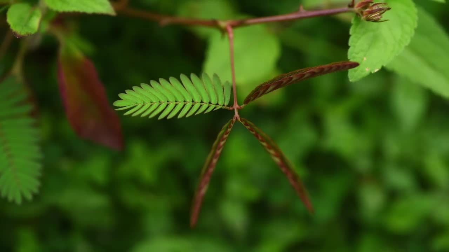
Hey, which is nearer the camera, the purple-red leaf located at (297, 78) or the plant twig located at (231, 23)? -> the purple-red leaf
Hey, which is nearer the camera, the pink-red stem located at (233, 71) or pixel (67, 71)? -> the pink-red stem located at (233, 71)
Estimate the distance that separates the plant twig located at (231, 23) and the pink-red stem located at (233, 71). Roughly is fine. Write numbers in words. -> forty-five millimetres
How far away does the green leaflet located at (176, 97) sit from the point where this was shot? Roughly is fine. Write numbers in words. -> two hundred fifty-three millimetres
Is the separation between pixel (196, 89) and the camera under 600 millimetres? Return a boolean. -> true
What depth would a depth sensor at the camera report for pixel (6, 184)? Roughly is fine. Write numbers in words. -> two hundred eighty-three millimetres
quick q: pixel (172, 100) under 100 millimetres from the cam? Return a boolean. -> false
